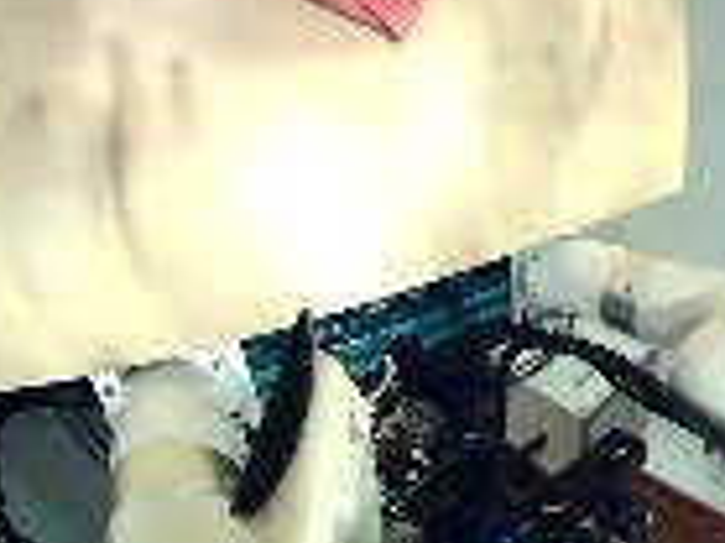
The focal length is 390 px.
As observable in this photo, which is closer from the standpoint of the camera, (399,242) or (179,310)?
(179,310)

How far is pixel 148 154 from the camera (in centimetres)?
25.0

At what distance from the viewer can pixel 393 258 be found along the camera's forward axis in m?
0.352

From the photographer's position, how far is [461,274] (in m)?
0.453

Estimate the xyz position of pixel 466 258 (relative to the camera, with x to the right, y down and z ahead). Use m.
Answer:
(0.101, -0.011, 0.384)

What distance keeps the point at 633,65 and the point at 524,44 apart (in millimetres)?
228

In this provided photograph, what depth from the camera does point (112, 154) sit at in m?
0.241

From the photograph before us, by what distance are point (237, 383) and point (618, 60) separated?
57.7 cm

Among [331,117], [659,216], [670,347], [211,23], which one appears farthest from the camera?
[659,216]

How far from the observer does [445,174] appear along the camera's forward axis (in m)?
0.344

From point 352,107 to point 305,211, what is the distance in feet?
0.289

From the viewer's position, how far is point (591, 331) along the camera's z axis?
122.3 cm

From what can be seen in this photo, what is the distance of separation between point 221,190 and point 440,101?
0.194 metres

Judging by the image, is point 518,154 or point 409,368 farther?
point 409,368

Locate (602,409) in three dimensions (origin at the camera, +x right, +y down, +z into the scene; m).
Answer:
(0.660, 0.441, 1.011)

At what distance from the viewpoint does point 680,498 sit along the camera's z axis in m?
1.067

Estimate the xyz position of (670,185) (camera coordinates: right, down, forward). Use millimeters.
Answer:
(518, -125, 528)

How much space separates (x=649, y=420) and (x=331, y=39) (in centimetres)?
165.5

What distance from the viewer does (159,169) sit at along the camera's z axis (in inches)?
10.11

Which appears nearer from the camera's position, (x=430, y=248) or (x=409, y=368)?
(x=430, y=248)

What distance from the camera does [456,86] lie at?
0.318 meters

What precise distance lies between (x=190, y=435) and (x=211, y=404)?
2.15 inches

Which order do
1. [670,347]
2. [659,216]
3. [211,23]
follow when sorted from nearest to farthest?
[211,23] → [670,347] → [659,216]
